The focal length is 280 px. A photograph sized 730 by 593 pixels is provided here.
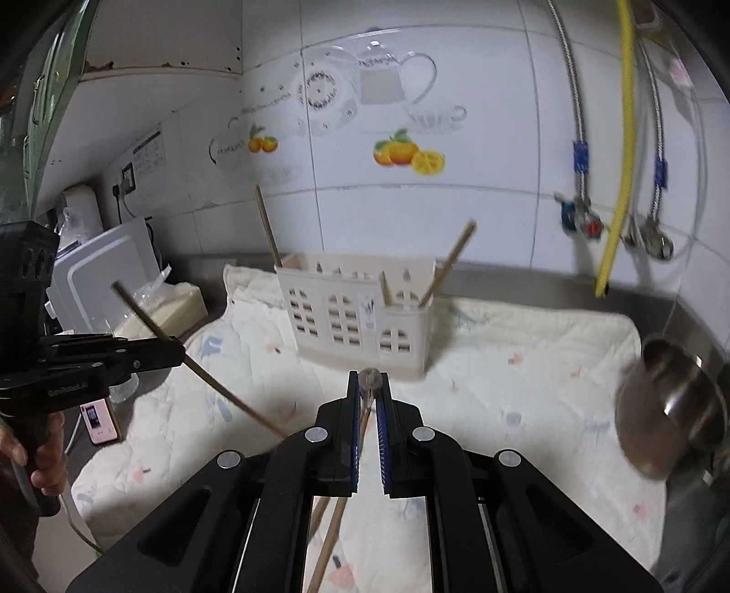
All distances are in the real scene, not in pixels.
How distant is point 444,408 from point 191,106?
2.309 feet

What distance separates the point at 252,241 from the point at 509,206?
45.5 cm

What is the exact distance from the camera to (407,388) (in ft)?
1.121

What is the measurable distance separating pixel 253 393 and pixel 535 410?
364 mm

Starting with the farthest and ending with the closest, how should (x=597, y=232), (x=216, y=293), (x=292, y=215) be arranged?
(x=216, y=293), (x=292, y=215), (x=597, y=232)

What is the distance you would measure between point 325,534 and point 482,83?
532 millimetres

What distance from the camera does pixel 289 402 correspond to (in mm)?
336

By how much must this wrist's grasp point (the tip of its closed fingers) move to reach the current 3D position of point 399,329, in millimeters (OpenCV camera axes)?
(39, -15, 186)

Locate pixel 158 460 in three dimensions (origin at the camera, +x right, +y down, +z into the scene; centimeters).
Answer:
(-25.5, 18.6, 24.1)

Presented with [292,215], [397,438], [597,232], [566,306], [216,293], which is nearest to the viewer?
[397,438]

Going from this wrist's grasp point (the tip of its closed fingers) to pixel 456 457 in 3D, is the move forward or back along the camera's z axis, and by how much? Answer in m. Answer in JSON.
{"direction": "back", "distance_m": 0.063}

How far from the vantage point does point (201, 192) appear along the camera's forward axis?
0.485 m

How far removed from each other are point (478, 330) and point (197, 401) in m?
0.420

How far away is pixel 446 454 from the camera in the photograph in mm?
68

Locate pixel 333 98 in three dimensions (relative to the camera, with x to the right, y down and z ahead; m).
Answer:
(-0.044, -0.310, 0.323)

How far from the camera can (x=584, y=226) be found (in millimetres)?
243

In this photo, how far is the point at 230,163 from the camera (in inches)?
16.93

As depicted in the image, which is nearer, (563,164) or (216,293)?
(563,164)

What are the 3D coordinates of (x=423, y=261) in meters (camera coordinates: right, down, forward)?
(0.070, -0.057, 0.323)

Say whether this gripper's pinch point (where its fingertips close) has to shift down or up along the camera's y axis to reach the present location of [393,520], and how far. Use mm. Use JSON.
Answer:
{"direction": "down", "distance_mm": 150}

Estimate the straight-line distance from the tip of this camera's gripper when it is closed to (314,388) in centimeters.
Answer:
24.5

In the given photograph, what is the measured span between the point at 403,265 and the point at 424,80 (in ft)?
0.855

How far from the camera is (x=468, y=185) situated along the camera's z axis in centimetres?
33.6

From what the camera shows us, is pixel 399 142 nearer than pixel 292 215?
Yes

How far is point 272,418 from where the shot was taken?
314 mm

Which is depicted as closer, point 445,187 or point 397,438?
point 397,438

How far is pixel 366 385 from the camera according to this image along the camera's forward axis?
118 mm
